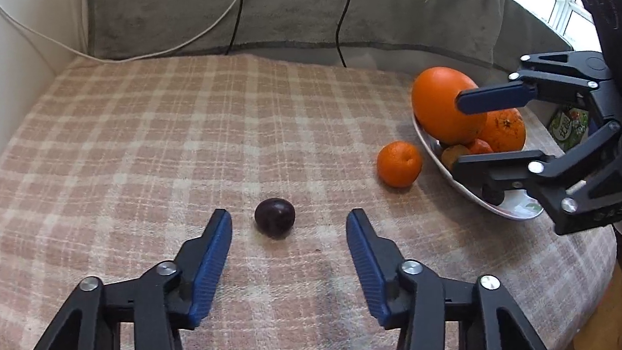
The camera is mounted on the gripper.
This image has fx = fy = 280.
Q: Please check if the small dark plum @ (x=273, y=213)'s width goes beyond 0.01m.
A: yes
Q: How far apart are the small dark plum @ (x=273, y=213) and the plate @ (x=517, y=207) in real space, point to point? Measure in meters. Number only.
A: 0.222
